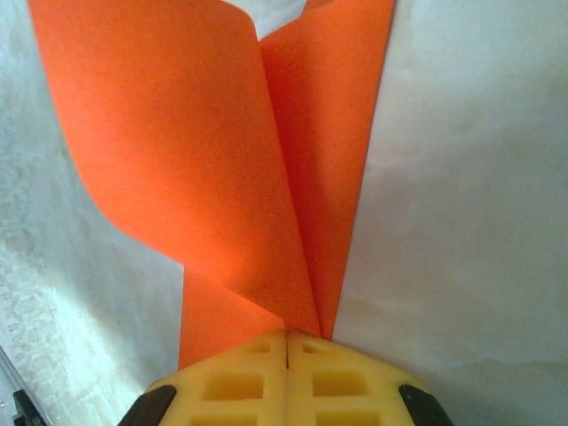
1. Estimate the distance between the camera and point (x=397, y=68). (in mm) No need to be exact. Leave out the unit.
62
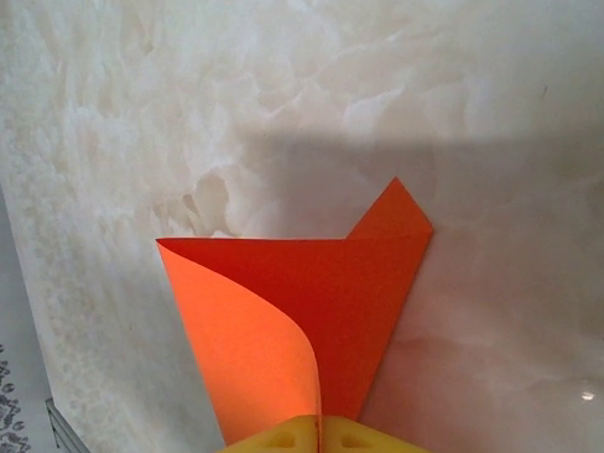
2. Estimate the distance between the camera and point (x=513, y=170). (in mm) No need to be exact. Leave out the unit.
101
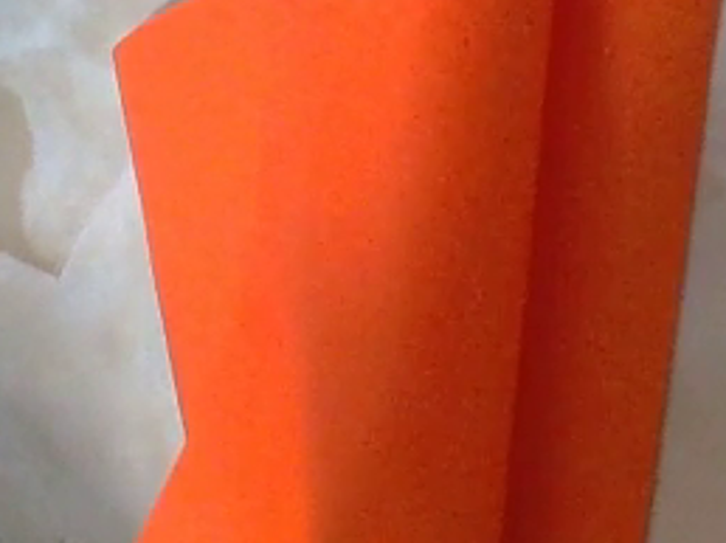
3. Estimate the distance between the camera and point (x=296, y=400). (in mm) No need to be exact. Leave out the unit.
97
